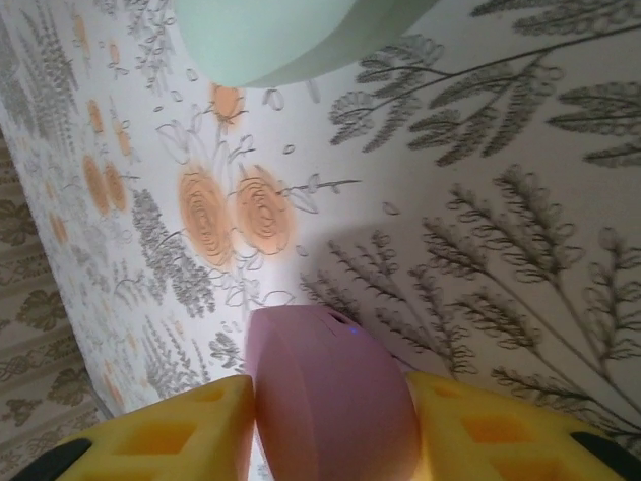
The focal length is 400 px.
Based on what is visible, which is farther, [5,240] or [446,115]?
[5,240]

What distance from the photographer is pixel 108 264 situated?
30.3 cm

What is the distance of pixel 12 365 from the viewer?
1.963 ft

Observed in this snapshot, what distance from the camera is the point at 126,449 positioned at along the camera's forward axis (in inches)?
2.53

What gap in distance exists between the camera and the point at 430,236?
0.085 m

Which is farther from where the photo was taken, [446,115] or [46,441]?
[46,441]

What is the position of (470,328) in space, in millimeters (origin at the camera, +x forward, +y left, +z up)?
(84, -32, -19)

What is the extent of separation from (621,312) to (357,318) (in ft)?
0.202

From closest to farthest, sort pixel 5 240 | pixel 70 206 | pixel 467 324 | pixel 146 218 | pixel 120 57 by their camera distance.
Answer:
pixel 467 324 → pixel 120 57 → pixel 146 218 → pixel 70 206 → pixel 5 240

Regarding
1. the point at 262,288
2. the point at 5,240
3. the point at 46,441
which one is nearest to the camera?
the point at 262,288

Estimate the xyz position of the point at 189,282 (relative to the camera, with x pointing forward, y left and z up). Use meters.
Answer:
(0.192, 0.063, -0.020)

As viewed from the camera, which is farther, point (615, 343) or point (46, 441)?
point (46, 441)

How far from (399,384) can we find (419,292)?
0.021m

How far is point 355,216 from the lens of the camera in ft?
0.324

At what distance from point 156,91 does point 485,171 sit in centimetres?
13.6

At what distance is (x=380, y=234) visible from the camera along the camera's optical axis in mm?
95

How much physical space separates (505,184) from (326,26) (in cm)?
4.0

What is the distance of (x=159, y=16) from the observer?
0.139 meters

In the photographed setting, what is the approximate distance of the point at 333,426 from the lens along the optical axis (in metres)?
0.073

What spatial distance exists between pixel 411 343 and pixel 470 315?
0.020m

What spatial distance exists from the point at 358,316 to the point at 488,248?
44 millimetres

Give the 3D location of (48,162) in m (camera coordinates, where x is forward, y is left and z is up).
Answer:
(0.354, 0.244, 0.070)

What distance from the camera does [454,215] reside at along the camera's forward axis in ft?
0.259
